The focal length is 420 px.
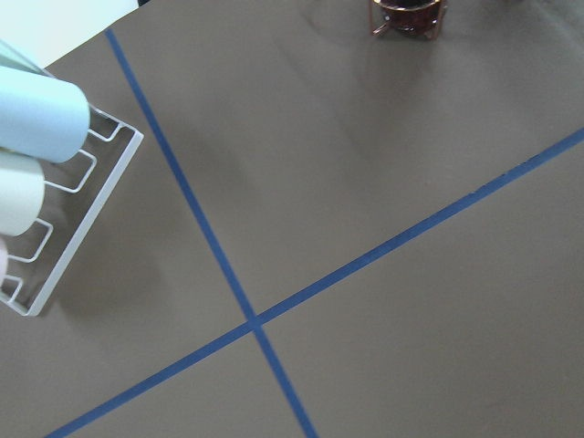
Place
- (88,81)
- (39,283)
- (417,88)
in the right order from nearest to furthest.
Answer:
(417,88) < (39,283) < (88,81)

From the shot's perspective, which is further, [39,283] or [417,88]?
[39,283]

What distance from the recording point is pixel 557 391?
0.331 metres

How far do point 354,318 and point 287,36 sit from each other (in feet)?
0.984

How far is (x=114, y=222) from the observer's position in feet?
1.461

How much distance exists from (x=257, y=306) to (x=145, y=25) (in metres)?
0.354

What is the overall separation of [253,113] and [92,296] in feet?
0.816

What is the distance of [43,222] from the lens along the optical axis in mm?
453

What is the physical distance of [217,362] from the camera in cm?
39.1

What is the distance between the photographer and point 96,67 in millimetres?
497

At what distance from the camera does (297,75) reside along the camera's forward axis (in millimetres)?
442

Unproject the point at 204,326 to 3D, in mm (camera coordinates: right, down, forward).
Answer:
(-83, 99, 401)

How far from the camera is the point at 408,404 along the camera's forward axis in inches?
13.86

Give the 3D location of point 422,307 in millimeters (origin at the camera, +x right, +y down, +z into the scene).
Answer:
(112, 75, 367)

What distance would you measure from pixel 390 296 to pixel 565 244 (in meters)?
0.151

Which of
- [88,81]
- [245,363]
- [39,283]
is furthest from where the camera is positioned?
[88,81]

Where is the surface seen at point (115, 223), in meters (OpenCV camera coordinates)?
(-0.185, 0.002, 0.445)

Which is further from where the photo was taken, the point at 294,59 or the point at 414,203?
the point at 294,59

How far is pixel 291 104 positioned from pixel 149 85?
0.551 ft

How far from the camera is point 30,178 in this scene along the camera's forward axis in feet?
1.182

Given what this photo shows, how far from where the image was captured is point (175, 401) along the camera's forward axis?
15.38 inches

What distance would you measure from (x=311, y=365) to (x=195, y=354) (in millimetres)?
110
